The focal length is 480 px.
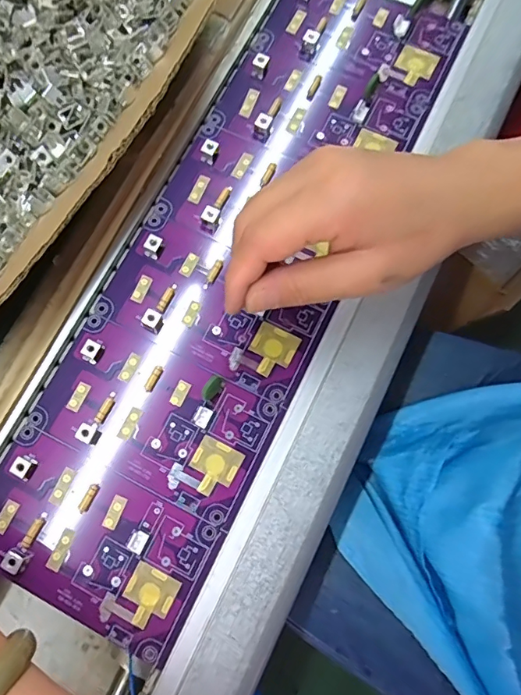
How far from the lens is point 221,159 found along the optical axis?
356 mm

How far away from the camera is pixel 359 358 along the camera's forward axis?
1.015 feet

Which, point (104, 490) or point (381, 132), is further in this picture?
point (381, 132)

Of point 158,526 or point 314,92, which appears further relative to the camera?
point 314,92

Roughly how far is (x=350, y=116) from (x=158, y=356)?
0.229 meters

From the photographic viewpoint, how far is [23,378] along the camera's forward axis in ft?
0.932

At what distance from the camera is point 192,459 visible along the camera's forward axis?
29.2 centimetres

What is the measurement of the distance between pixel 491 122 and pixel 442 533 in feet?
1.001

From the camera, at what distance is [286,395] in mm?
310

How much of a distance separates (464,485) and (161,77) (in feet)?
1.200

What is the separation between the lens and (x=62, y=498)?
0.276 m

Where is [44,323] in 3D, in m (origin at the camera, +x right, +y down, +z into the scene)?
(-0.139, -0.015, 0.291)

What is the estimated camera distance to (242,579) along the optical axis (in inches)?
10.45

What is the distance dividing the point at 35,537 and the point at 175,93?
314 mm

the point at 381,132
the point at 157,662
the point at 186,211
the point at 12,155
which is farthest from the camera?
the point at 381,132

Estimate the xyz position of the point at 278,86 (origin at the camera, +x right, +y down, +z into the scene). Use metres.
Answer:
(0.011, -0.196, 0.376)

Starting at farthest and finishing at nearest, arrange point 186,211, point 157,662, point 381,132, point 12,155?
point 381,132, point 186,211, point 12,155, point 157,662

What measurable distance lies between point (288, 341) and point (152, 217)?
0.429 ft

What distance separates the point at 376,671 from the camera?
0.423 m

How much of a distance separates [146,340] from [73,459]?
0.089 meters

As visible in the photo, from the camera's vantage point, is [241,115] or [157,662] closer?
[157,662]

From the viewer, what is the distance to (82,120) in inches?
11.94

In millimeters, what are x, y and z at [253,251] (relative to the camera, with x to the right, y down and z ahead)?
(-5, -44, 225)
